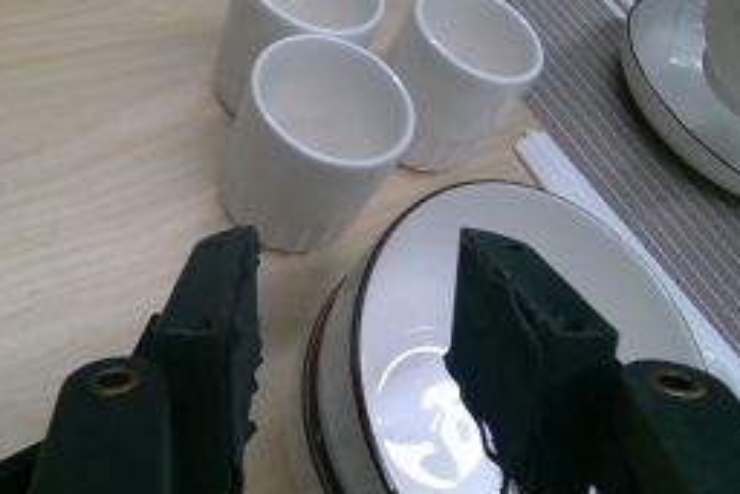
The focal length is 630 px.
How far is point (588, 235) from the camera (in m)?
0.191
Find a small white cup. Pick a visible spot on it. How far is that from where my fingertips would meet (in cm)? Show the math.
Where the fingertips would meet: at (358, 293), depth ~ 11.4 cm
Small white cup: at (354, 99), depth ~ 25.3 cm
Ahead = object depth - fingertip depth = 25.3 - 11.4 = 13.9 cm
Right of the fingertips ~ 1.0 cm
Down from the fingertips ~ -6.9 cm
Total distance = sqrt(ahead**2 + right**2 + down**2) = sqrt(13.9**2 + 1.0**2 + (-6.9)**2) = 15.6 cm
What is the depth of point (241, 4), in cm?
25.1
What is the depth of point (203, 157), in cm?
28.1
